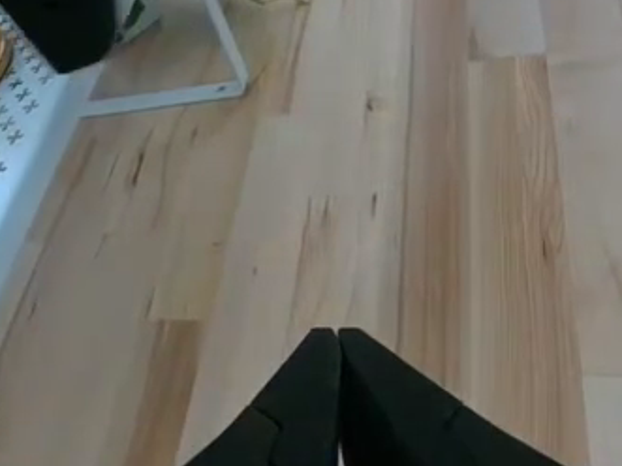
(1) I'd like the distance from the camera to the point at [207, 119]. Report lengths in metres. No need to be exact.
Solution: 0.45 metres
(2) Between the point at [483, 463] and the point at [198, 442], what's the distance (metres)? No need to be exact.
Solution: 0.26 metres
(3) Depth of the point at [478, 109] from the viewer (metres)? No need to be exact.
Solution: 0.39 metres
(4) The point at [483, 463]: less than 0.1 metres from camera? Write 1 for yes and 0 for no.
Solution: 1
